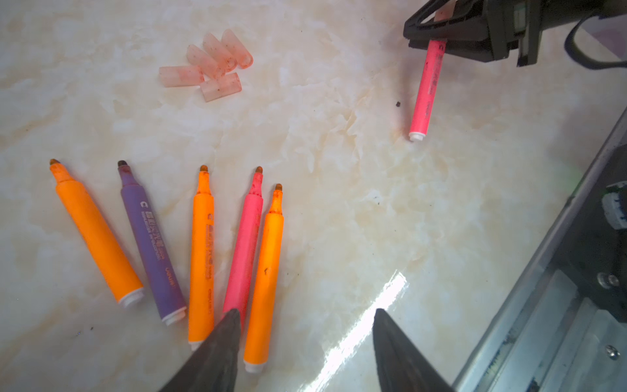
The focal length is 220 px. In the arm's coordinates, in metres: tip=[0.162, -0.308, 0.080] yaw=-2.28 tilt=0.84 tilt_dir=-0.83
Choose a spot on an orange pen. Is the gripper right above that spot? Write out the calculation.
Orange pen: at (260, 325)
Going straight down, the gripper lands at: (289, 307)
Gap right in the image ~ -0.020 m
Gap up in the image ~ -0.008 m
Image right, in the arm's axes = (cos(yaw), sin(yaw)) = (cos(-2.28), sin(-2.28)) = (-0.651, -0.759)
Image up, in the arm's axes = (-sin(yaw), cos(yaw)) = (0.759, -0.651)
Move = gap right * image right + gap up * image up = -0.020 * (-0.651, -0.759) + (-0.008) * (0.759, -0.651) = (0.007, 0.020) m
New position = tip + move = (0.162, -0.308) + (0.007, 0.020) = (0.169, -0.288) m
Length of the move = sqrt(0.007**2 + 0.020**2) = 0.021 m
Lined up (within 0.02 m)? 0.021 >= 0.02, so no
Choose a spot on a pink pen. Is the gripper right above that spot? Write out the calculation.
Pink pen: at (238, 289)
Going straight down, the gripper lands at: (289, 307)
Gap right in the image ~ -0.037 m
Gap up in the image ~ 0.012 m
Image right, in the arm's axes = (cos(yaw), sin(yaw)) = (cos(-2.28), sin(-2.28)) = (-0.651, -0.759)
Image up, in the arm's axes = (-sin(yaw), cos(yaw)) = (0.759, -0.651)
Move = gap right * image right + gap up * image up = -0.037 * (-0.651, -0.759) + 0.012 * (0.759, -0.651) = (0.033, 0.020) m
New position = tip + move = (0.162, -0.308) + (0.033, 0.020) = (0.195, -0.288) m
Length of the move = sqrt(0.033**2 + 0.020**2) = 0.039 m
Lined up (within 0.02 m)? 0.039 >= 0.02, so no
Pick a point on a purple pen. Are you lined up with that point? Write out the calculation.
Purple pen: at (155, 259)
Going straight down, the gripper lands at: (289, 307)
Gap right in the image ~ -0.093 m
Gap up in the image ~ 0.031 m
Image right, in the arm's axes = (cos(yaw), sin(yaw)) = (cos(-2.28), sin(-2.28)) = (-0.651, -0.759)
Image up, in the arm's axes = (-sin(yaw), cos(yaw)) = (0.759, -0.651)
Move = gap right * image right + gap up * image up = -0.093 * (-0.651, -0.759) + 0.031 * (0.759, -0.651) = (0.084, 0.050) m
New position = tip + move = (0.162, -0.308) + (0.084, 0.050) = (0.246, -0.258) m
Length of the move = sqrt(0.084**2 + 0.050**2) = 0.098 m
Lined up (within 0.02 m)? 0.098 >= 0.02, so no
